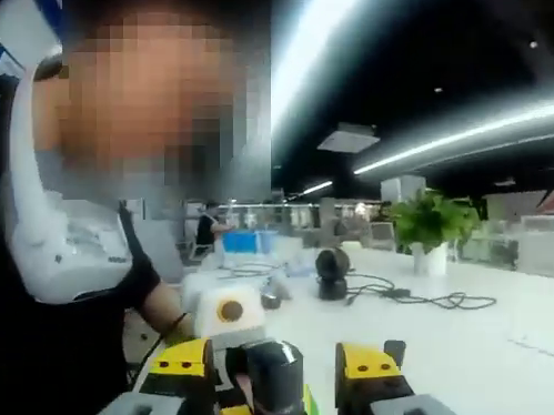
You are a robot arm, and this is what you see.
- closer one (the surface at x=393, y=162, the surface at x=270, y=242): surface at x=270, y=242
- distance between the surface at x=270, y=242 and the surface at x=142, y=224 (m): 0.83
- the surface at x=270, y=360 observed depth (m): 0.09
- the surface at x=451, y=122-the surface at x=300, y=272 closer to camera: surface at x=300, y=272
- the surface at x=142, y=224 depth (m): 1.26
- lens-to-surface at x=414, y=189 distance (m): 4.31
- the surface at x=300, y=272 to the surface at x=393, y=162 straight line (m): 4.41
